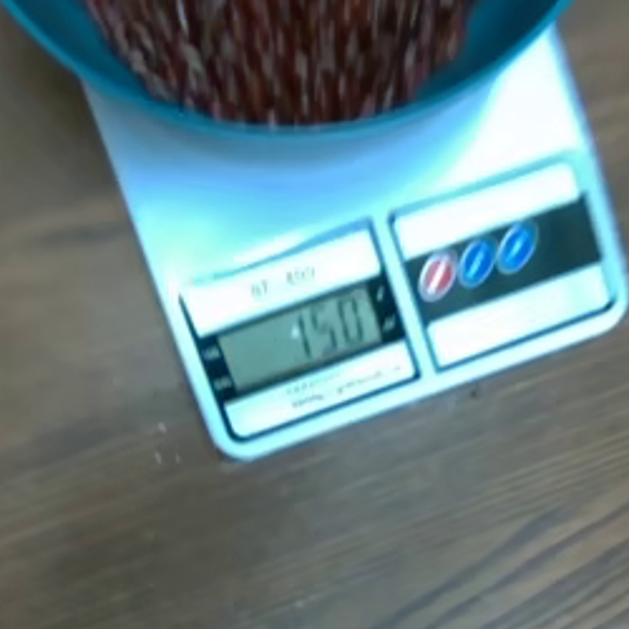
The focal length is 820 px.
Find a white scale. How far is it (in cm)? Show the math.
Pixel: (383, 262)
Edges: (156, 282), (588, 129)
Size in pixels = sqrt((588 - 156)**2 + (282 - 129)**2) = 458 px
Physical size ~ 15.4 cm
Depth = focal length * physical size / size in pixels = 820 * 15.4 / 458 = 27.6 cm
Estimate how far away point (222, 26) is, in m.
0.234
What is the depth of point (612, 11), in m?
0.297
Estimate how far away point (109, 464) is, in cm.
29.1
